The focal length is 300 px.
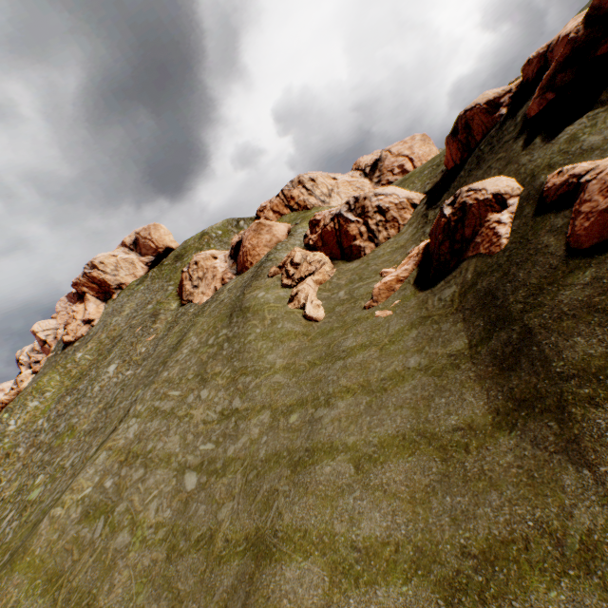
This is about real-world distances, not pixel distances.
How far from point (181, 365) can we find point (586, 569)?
27757mm

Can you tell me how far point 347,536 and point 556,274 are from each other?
9.98 m

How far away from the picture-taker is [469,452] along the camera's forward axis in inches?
326

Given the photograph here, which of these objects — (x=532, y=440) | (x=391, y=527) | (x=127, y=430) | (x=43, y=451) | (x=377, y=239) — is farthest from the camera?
(x=43, y=451)

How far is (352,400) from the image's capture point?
43.9ft

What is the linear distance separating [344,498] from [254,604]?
3.67 m

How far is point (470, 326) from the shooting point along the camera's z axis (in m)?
11.6

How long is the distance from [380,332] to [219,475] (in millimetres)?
11018

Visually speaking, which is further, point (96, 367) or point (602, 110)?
point (96, 367)

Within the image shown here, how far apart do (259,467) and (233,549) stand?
3.14 metres

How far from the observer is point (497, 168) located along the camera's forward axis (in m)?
16.9

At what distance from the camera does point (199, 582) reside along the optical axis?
1085 cm

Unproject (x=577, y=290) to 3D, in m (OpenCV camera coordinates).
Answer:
(7.52, -0.38, 8.38)

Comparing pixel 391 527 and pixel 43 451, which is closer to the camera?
pixel 391 527

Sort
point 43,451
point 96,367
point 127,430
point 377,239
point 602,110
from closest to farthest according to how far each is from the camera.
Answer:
point 602,110 → point 127,430 → point 377,239 → point 43,451 → point 96,367

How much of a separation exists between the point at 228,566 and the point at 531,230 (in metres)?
16.4

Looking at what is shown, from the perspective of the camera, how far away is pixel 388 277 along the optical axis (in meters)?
19.8

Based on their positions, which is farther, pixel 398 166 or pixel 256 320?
pixel 398 166

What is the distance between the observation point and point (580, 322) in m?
7.88

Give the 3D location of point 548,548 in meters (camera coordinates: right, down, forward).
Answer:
(4.65, 4.65, 5.77)

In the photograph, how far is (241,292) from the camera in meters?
32.5

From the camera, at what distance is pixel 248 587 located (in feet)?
30.1

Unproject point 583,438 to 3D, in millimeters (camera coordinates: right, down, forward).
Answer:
(5896, 2833, 6406)
